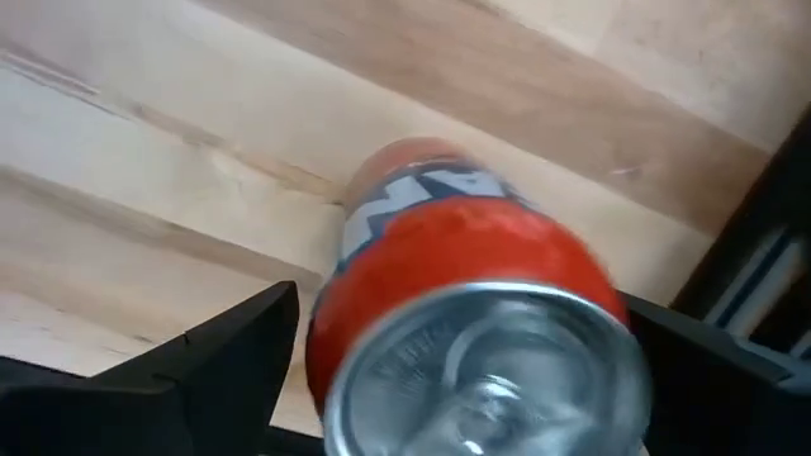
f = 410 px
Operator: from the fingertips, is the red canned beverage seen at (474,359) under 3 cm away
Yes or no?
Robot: No
